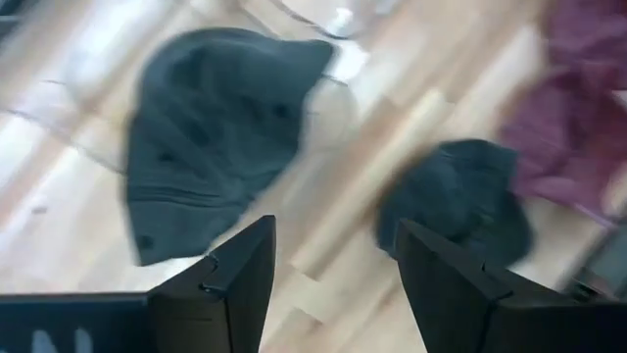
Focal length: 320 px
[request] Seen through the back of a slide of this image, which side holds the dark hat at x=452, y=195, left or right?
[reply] left
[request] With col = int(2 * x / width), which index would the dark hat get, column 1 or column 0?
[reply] column 1
